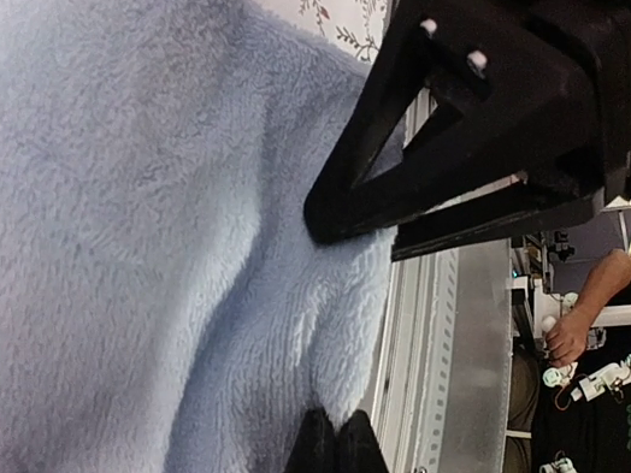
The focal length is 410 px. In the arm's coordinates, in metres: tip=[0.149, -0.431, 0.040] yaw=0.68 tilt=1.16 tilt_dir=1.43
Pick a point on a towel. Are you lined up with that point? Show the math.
Towel: pixel (154, 320)
Going straight down, the gripper lands at: (252, 411)
Error right in the picture ≈ -0.035 m
Error up in the picture ≈ 0.027 m
Picture right, in the arm's axes = (cos(yaw), sin(yaw)) = (cos(0.68), sin(0.68)) = (0.778, 0.629)
Picture up, in the arm's axes = (-sin(yaw), cos(yaw)) = (-0.629, 0.778)
Move = error right × picture right + error up × picture up = -0.035 × (0.778, 0.629) + 0.027 × (-0.629, 0.778) = (-0.044, -0.001) m
Target = tip + move = (0.149, -0.431) + (-0.044, -0.001) = (0.105, -0.432) m
Length of the move = √((-0.044)² + (-0.001)²) = 0.044 m
Lined up (within 0.02 m)? 0.044 ≥ 0.02, so no
